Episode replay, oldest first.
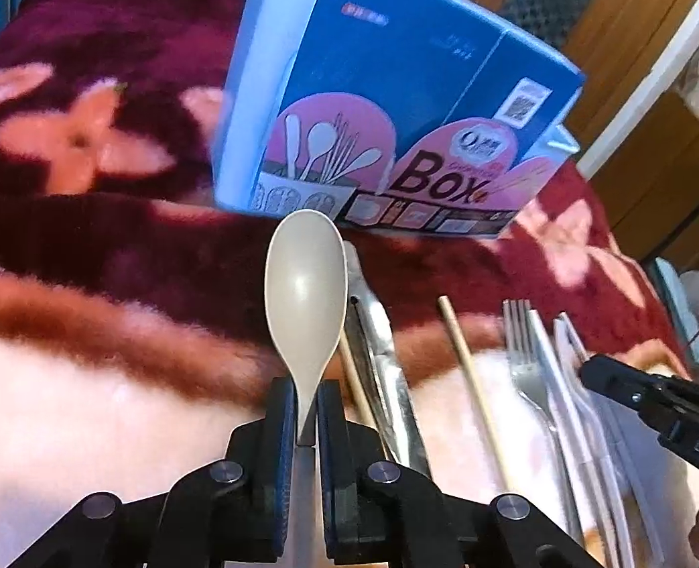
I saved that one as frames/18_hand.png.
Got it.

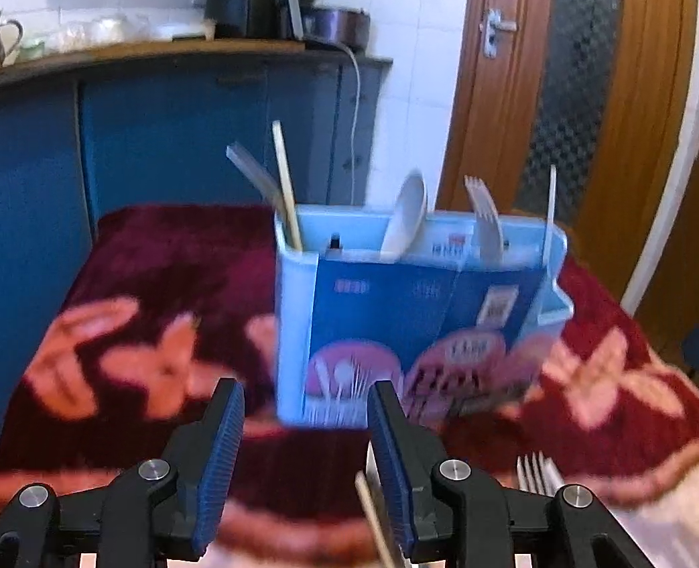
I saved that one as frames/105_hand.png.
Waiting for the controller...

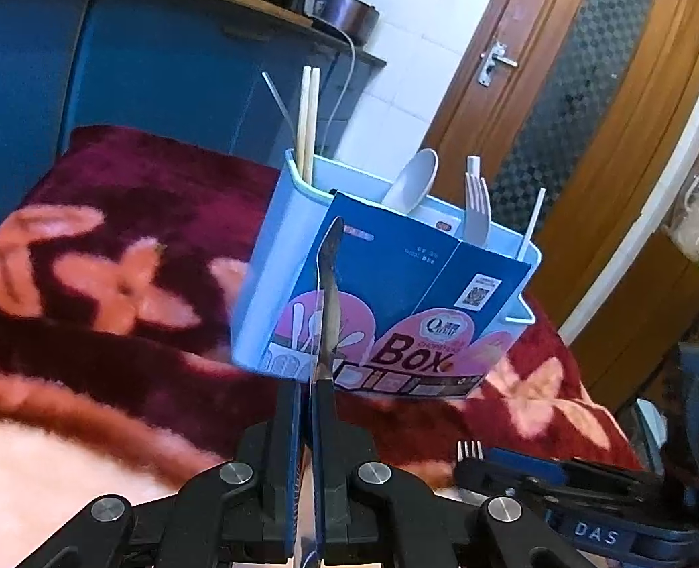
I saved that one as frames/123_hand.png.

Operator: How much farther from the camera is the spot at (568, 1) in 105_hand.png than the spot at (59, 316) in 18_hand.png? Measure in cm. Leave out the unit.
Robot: 90.9
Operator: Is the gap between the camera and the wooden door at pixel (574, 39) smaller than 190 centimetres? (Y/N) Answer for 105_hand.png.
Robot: Y
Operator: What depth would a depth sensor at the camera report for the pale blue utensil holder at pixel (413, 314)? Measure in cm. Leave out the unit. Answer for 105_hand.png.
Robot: 19.7
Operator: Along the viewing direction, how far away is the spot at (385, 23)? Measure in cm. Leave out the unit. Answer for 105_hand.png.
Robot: 132.5
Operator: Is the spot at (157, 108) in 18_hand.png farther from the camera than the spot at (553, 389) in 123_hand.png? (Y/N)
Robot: N
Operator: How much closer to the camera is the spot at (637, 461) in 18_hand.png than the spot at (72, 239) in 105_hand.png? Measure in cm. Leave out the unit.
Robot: 29.7
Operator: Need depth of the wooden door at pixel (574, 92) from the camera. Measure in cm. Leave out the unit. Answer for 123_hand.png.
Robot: 121.4
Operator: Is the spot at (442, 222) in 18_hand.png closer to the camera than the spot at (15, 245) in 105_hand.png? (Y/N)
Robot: Y
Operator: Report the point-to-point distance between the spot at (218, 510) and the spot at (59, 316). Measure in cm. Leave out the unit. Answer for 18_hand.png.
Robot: 9.7
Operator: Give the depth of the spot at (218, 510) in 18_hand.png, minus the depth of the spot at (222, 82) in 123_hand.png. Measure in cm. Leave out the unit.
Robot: -64.8
